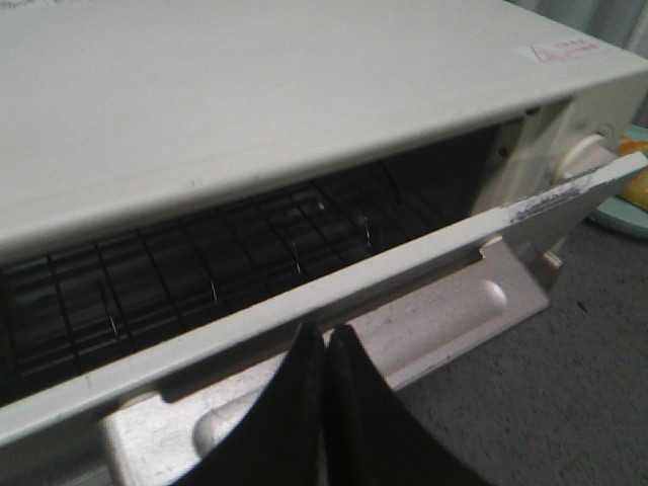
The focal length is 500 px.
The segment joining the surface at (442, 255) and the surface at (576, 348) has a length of 22 cm.
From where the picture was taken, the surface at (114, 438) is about 12 cm away.
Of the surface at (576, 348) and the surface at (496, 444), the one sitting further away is the surface at (576, 348).
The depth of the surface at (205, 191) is 13 cm.
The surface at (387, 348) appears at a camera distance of 15 cm.
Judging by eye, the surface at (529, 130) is 23 cm from the camera.
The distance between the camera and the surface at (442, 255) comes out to 17 cm.
